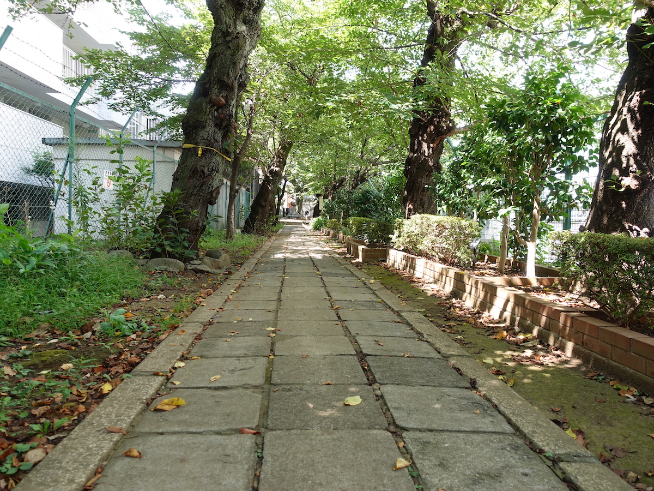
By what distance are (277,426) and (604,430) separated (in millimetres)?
1712

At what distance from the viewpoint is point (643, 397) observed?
2582mm

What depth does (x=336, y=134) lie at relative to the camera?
18.0m

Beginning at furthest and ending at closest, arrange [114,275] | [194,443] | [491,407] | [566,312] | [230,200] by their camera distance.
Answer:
[230,200], [114,275], [566,312], [491,407], [194,443]

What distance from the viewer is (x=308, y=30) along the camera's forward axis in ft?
40.1

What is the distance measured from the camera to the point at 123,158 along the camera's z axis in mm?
10477

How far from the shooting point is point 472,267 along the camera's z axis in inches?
253

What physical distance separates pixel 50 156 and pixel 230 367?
4756 millimetres

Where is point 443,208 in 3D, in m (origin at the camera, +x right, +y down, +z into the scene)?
(2.50, -0.80, 9.09)

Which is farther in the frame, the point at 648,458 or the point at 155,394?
the point at 155,394

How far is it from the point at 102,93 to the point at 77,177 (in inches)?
258

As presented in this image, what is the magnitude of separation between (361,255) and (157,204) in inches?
201

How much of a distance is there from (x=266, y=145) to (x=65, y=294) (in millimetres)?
11813

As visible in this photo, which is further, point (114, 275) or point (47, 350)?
point (114, 275)

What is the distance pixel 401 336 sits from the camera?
3787mm

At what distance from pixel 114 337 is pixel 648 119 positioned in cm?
532

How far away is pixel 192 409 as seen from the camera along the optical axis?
88.7 inches

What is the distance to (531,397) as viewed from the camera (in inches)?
104

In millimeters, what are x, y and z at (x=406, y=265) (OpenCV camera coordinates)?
(1469, 366, 7836)

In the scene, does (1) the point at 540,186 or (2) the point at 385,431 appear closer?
(2) the point at 385,431

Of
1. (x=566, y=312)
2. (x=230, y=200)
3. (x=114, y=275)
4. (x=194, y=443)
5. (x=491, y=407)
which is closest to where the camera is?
(x=194, y=443)

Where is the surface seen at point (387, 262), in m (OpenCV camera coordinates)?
(1.31, 0.37, 9.28)

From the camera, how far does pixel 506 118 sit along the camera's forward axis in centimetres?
506
